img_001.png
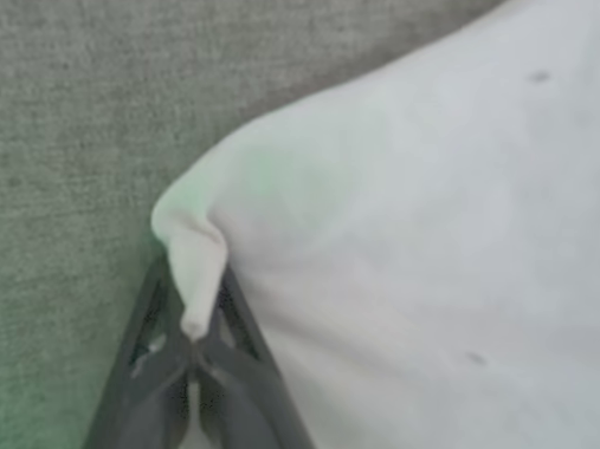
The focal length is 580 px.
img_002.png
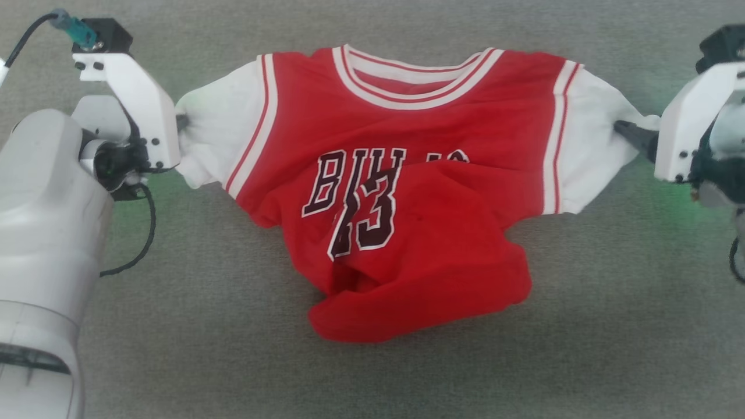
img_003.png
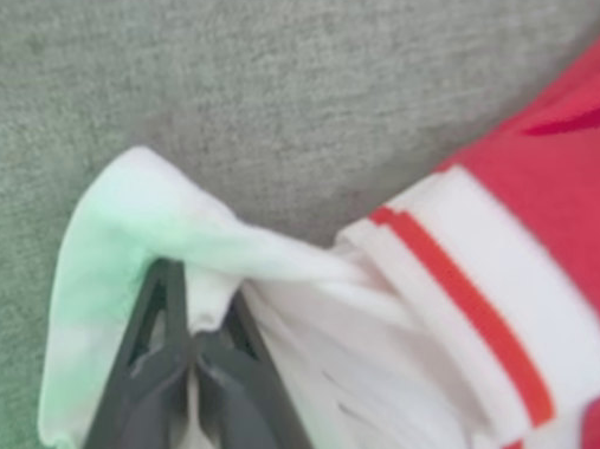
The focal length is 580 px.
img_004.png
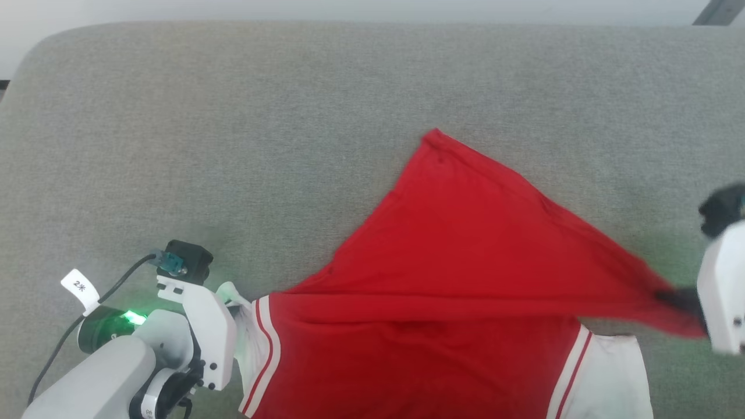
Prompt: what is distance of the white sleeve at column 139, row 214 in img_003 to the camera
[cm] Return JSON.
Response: {"estimate_cm": 8.7}

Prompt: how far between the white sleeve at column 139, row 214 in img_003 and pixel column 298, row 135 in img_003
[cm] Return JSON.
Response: {"estimate_cm": 2.9}

